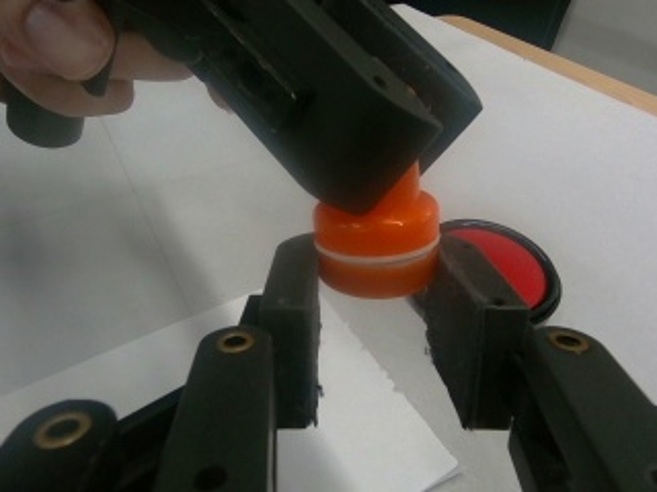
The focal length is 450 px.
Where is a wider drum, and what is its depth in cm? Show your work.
Position in the image: (376, 251)
Opposite edges: (320, 268), (438, 219)
Apparent size = sqrt((438 - 320)^2 + (268 - 219)^2) = 128 px
Physical size: about 2.4 cm
Distance = focal length * physical size / apparent size = 450 * 2.4 / 128 = 8.4 cm
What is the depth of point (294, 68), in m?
0.073
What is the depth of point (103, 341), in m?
0.183
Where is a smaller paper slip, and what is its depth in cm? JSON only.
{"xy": [142, 370], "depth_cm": 17.4}
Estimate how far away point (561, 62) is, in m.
0.471
